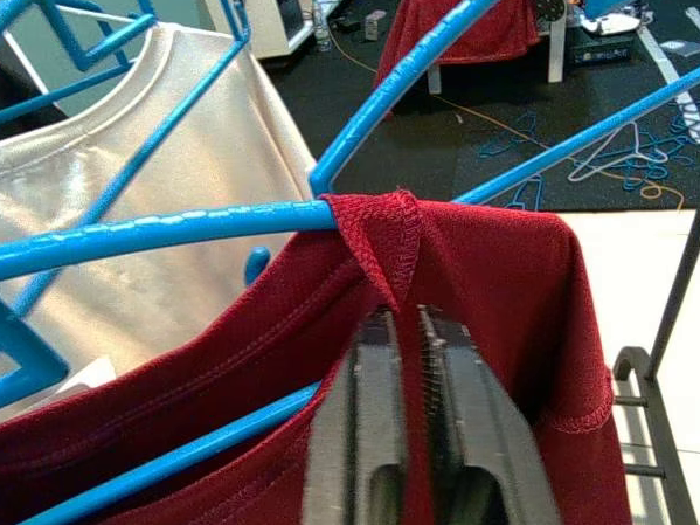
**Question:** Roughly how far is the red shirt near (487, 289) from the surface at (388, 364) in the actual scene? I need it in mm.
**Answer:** 50 mm

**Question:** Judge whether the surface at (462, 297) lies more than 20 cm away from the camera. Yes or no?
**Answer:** no

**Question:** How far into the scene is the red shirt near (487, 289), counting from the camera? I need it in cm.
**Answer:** 12.1 cm

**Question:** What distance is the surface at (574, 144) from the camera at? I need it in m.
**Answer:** 0.205 m

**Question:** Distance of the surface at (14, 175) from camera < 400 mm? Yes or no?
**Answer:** yes

